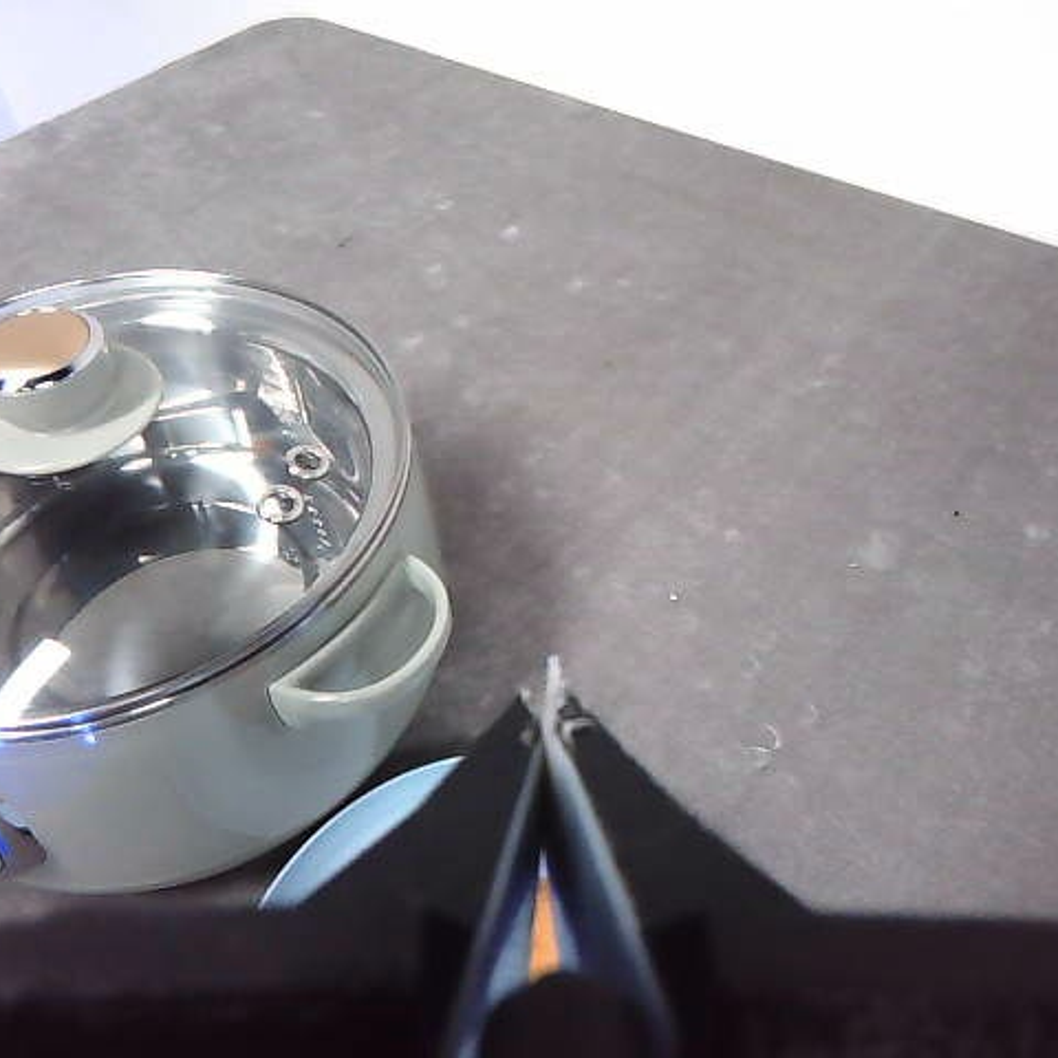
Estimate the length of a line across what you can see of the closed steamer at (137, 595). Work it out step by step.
Real size ≈ 25.2 cm
Endpoints: (137, 272), (137, 889)
Apparent size = 889 - 272 = 617 px
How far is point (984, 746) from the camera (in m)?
0.44
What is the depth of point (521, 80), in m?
0.89
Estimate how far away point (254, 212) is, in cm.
74.7
